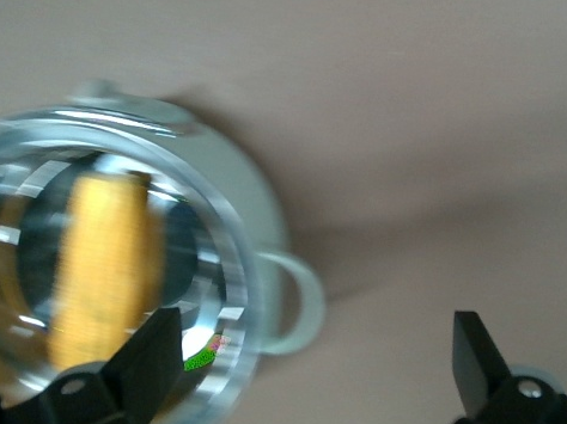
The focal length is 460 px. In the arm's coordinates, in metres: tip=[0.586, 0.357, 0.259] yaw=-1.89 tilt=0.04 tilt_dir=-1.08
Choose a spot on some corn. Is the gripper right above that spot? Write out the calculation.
Corn: at (104, 259)
Where the gripper would land: (330, 193)
Offset right in the image ≈ -0.160 m
Offset up in the image ≈ -0.030 m
Image right, in the arm's axes = (cos(yaw), sin(yaw)) = (cos(-1.89), sin(-1.89)) = (-0.314, -0.949)
Image up, in the arm's axes = (-sin(yaw), cos(yaw)) = (0.949, -0.314)
Move = offset right × image right + offset up × image up = -0.160 × (-0.314, -0.949) + (-0.030) × (0.949, -0.314) = (0.022, 0.161) m
Goal = tip + move = (0.586, 0.357) + (0.022, 0.161) = (0.608, 0.518) m
Length of the move = √(0.022² + 0.161²) = 0.162 m
Lined up (within 0.02 m)? 0.162 ≥ 0.02, so no
